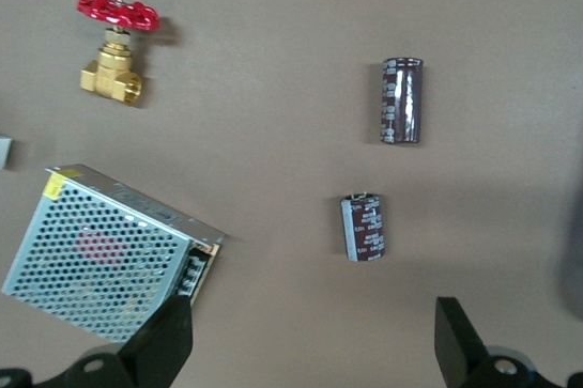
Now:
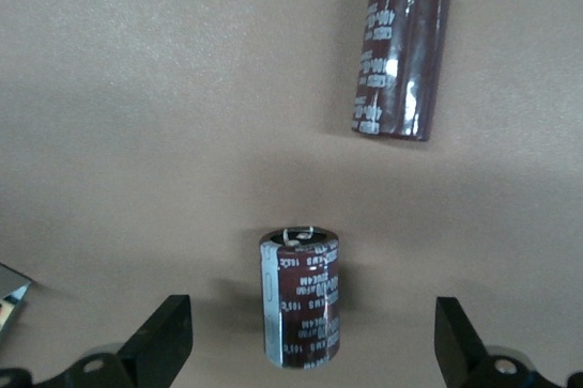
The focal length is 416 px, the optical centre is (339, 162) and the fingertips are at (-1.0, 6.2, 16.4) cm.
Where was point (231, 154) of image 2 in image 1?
[319, 158]
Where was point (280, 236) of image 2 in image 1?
[350, 197]
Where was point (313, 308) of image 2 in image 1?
[370, 229]
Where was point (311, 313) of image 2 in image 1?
[369, 232]
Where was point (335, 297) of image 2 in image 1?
[380, 224]
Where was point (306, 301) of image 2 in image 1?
[366, 226]
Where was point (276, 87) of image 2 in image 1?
[339, 122]
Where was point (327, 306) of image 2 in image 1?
[377, 228]
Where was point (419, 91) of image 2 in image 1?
[412, 119]
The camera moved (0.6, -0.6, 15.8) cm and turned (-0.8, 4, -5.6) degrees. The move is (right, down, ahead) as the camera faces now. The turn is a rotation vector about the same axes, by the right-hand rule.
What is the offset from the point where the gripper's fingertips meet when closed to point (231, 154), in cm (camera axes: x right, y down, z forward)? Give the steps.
Match in image 1: (319, 158)
Lens distortion: small
Without the rotation = (319, 158) rotated by (0.8, -4, 5.6) degrees = (291, 149)
Shift in x = 291 − 231 = 60 px
Pixels from centre = 291 − 339 = -48 px
Depth = (focal length × move right − pixels from centre × move ahead) / shift = (416 × 0.6 − (-48) × 15.8) / 60 = (249.6 − (-758.4)) / 60 = 1008 / 60 = 16.8 cm
Right of the camera = (x − centre x) × depth / focal length = (231 − 339) × 16.8 / 416 = -4.4 cm
Down from the camera = (y − centre y) × depth / focal length = (154 − 162) × 16.8 / 416 = -0.3 cm
Offset = (right, down, depth) − fingertips = (-4.4, -0.3, 16.8) − (-1.0, 6.2, 16.4) = (-3.4, -6.5, 0.4) cm
Would the fingertips close on that exact spot? no
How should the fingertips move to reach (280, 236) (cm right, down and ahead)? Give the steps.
Match in image 1: (350, 197)
Lens distortion: small
Without the rotation = (350, 197) rotated by (0.8, -4, 5.6) degrees = (318, 191)
Shift in y = 191 − 236 = -45 px
Pixels from centre = 191 − 162 = 29 px
Depth = (focal length × move down − pixels from centre × move ahead) / shift = (416 × (-0.6) − 29 × 15.8) / (-45) = (-249.6 − 458.2) / (-45) = -707.8 / (-45) = 15.7 cm
Right of the camera = (x − centre x) × depth / focal length = (280 − 339) × 15.7 / 416 = -2.2 cm
Down from the camera = (y − centre y) × depth / focal length = (236 − 162) × 15.7 / 416 = 2.8 cm
Offset = (right, down, depth) − fingertips = (-2.2, 2.8, 15.7) − (-1.0, 6.2, 16.4) = (-1.2, -3.4, -0.7) cm
Would the fingertips close on that exact spot? no
